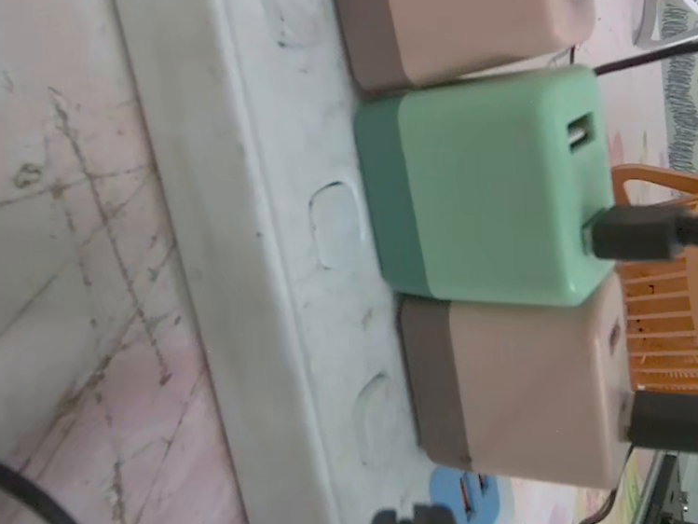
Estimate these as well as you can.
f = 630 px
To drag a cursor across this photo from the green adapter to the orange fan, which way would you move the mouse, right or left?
Right
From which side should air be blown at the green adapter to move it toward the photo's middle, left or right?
Right
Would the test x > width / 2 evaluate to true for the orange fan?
Yes
